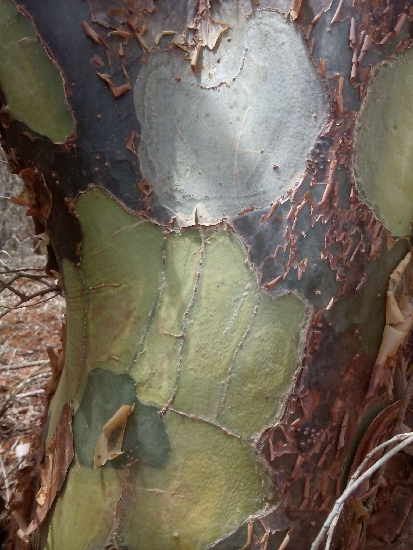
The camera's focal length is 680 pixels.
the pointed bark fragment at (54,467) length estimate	11.9 centimeters
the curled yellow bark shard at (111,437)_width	1.8 centimeters
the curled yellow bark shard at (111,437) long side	5.6 centimeters
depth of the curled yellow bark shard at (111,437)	54.9 centimeters
